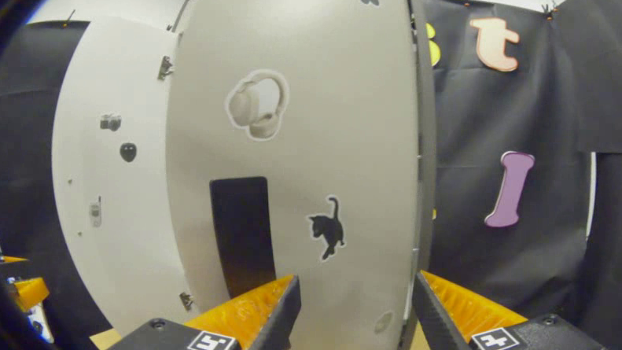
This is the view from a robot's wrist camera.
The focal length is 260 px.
Which of the spot at 363,259 and the spot at 472,311 is at the greater distance from the camera?
the spot at 363,259

For this image, determine the depth of the spot at 388,242. Report lengths in inches.
~9.8 in

Taking depth into account, what's the distance between the spot at 388,242 and the spot at 472,311? Report lengths in inches.
~6.7 in

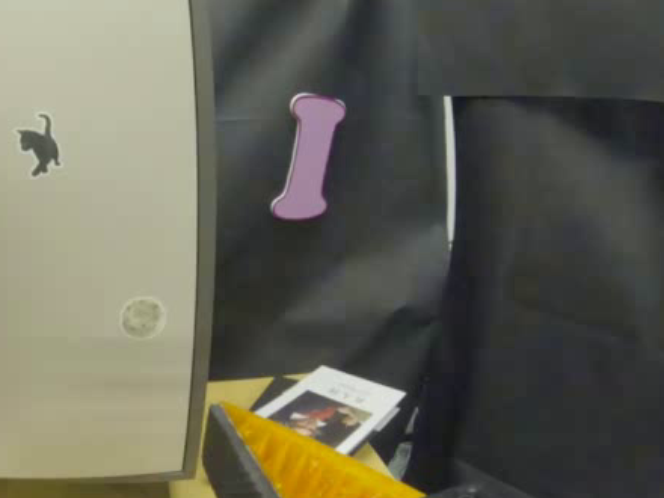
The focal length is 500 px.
Which of the spot at 461,287 and the spot at 55,444 is at the greater distance from the camera?
the spot at 461,287

For this image, determine the depth of the spot at 279,27. Report lengths in inches.
~35.8 in

Taking depth into account, what's the distance between the spot at 424,68 and the spot at 445,44? Report lengths in inches.
~3.5 in

